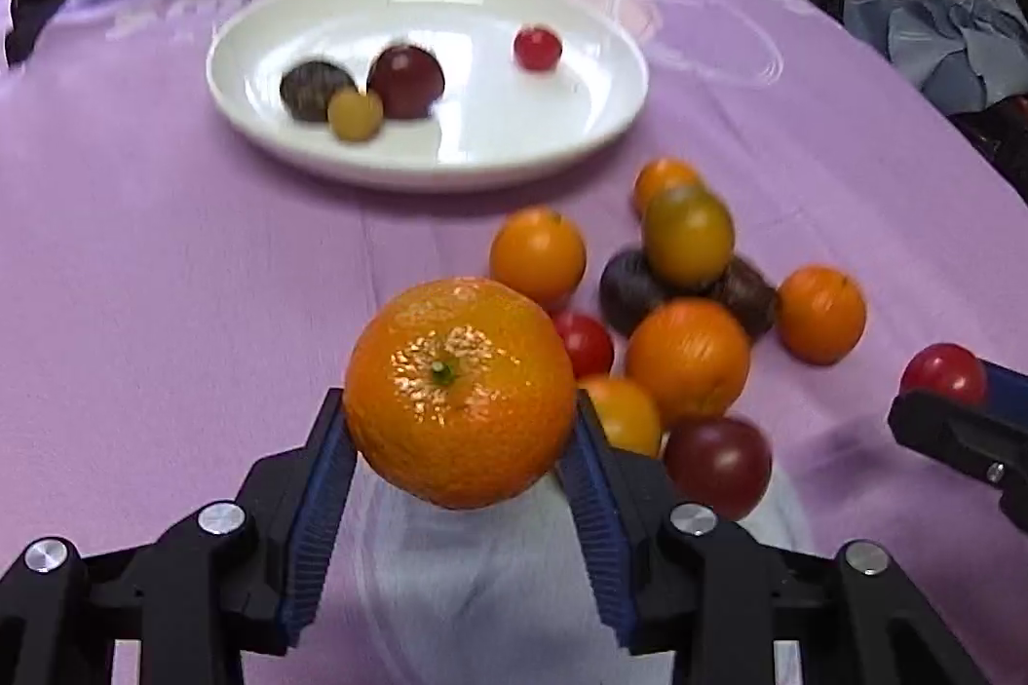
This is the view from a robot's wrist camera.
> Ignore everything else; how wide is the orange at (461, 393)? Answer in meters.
0.041
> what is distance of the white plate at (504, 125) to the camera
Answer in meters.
0.321
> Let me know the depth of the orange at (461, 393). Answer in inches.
3.7
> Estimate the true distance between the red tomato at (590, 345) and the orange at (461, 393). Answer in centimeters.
11.4
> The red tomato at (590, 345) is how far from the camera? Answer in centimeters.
19.9
